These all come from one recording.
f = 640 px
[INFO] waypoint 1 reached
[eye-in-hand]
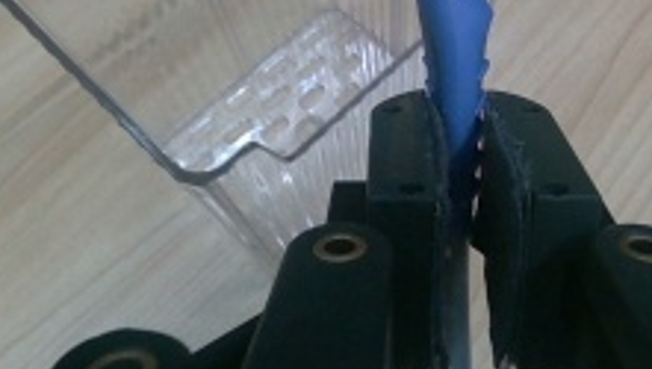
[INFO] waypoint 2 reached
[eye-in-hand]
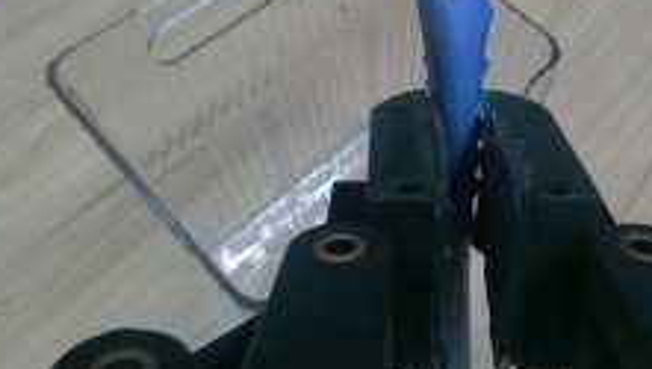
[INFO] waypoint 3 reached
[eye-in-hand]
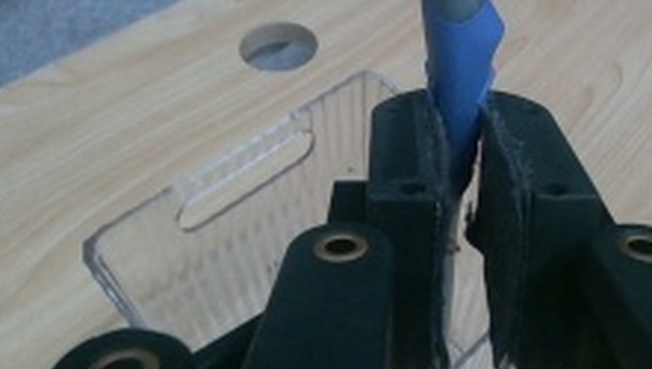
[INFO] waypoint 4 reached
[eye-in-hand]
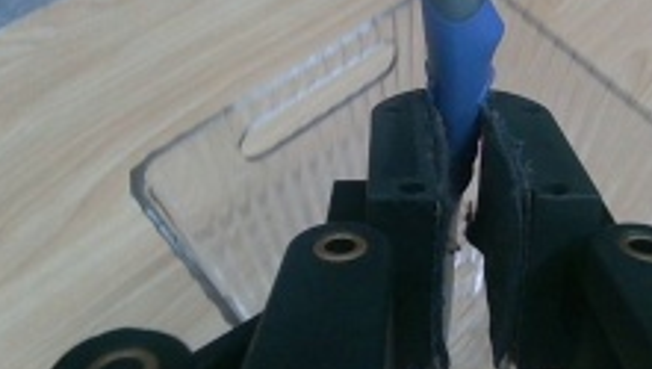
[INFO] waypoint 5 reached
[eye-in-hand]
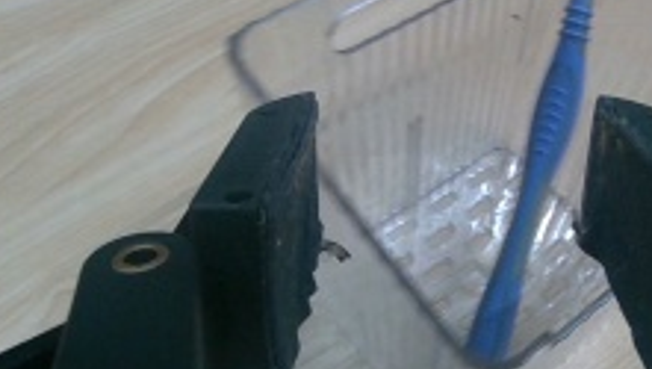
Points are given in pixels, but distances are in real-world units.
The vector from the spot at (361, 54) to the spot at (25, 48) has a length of 205 millimetres.
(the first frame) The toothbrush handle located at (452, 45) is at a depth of 87 millimetres.
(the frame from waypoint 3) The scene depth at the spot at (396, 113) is 98 millimetres.
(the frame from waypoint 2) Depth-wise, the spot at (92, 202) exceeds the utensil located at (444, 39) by 202 millimetres.
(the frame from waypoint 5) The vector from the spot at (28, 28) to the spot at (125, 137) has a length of 89 millimetres.
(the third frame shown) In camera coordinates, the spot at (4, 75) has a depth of 1295 millimetres.
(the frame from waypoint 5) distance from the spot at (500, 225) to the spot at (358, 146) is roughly 75 millimetres
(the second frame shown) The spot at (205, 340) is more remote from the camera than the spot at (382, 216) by 172 millimetres.
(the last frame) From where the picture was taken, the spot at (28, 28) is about 316 millimetres away.
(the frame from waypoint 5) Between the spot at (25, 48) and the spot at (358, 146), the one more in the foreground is the spot at (358, 146).
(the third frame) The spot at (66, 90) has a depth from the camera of 394 millimetres.
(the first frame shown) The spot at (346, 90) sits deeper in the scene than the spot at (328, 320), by 195 millimetres.
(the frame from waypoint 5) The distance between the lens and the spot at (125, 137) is 276 millimetres.
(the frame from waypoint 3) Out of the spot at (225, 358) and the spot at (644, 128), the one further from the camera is the spot at (644, 128).
